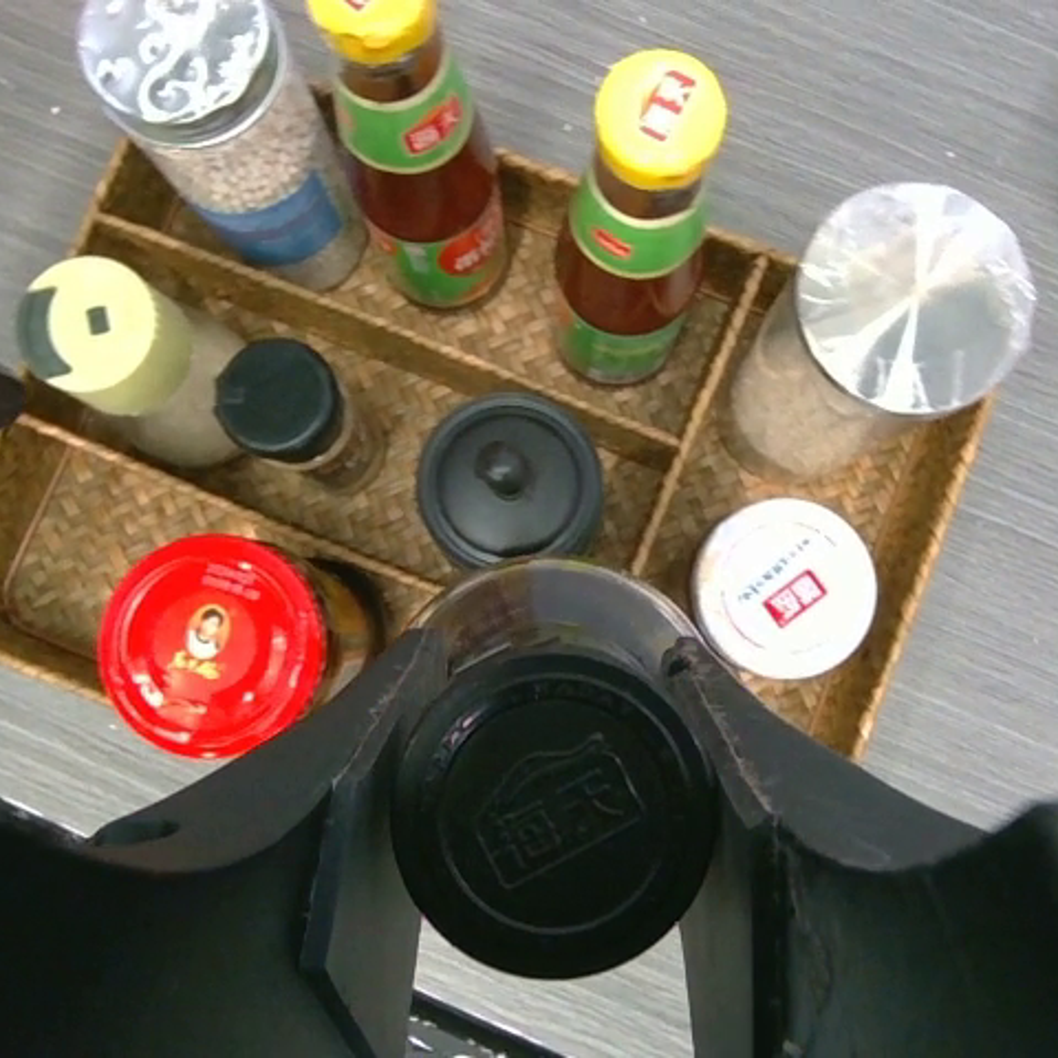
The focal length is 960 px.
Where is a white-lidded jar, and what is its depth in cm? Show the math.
Pixel: (781, 563)
Endpoints: (693, 589), (876, 589)
Span in pixels = 876 − 693 = 183 px
Actual span ≈ 6.2 cm
Depth = focal length × actual span ÷ span in pixels = 960 × 6.2 ÷ 183 = 32.5 cm
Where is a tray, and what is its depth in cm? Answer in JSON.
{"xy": [60, 512], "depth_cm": 41.6}
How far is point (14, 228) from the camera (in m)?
0.428
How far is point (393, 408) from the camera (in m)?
0.422
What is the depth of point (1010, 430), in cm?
42.6
